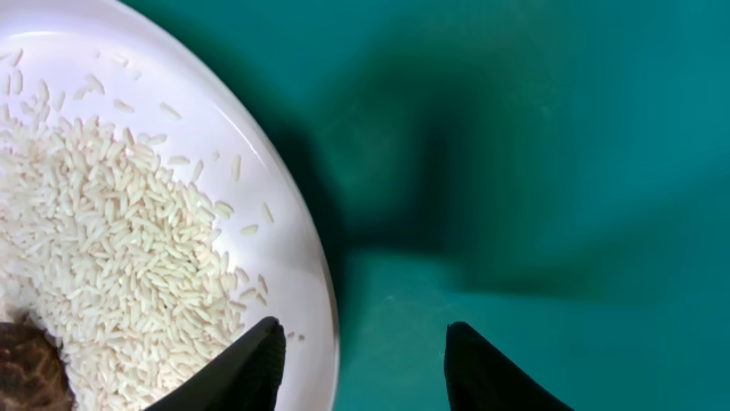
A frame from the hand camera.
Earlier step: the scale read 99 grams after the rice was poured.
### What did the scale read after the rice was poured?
The scale read 99 grams.

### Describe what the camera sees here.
A white plate holding many grains of rice sits at the left on a teal surface, with a dark brown object at the plate's lower left. Two black gripper fingers reach in from the bottom edge. Soft shadows fall across the otherwise empty teal area to the right.

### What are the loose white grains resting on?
A white plate

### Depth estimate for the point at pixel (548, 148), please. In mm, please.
Depth: 97mm.

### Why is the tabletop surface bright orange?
It isn't orange; it's teal.

